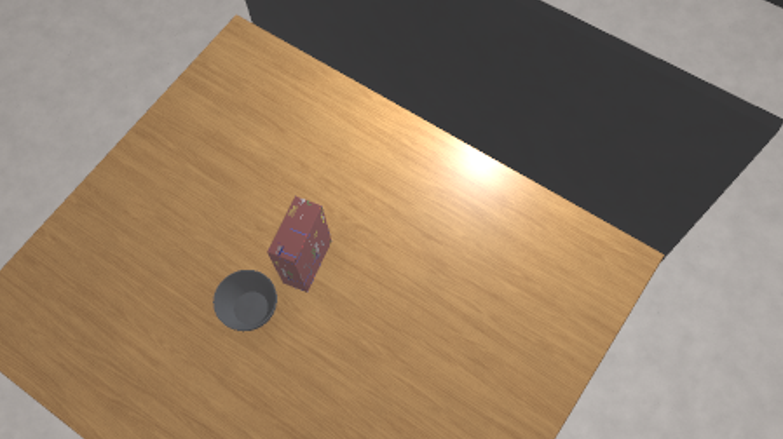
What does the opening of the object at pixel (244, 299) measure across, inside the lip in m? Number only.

0.100

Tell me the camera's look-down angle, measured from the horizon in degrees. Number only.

65

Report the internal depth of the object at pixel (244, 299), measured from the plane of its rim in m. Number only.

0.046

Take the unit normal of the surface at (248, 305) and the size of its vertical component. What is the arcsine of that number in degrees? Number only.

90

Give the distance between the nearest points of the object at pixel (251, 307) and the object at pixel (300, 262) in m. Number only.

0.016

